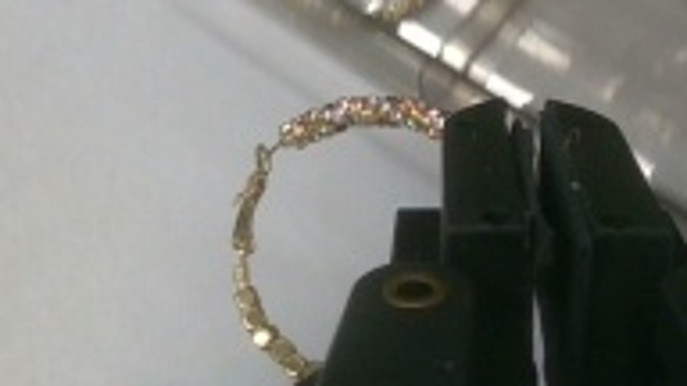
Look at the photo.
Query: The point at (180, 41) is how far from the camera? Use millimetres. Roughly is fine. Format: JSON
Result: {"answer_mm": 195}
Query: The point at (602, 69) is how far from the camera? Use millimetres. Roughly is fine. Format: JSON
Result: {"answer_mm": 174}
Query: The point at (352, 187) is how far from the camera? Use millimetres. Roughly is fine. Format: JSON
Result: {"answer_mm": 173}
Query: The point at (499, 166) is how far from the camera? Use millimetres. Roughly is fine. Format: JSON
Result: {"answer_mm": 84}
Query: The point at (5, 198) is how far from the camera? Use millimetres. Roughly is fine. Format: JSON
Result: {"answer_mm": 185}
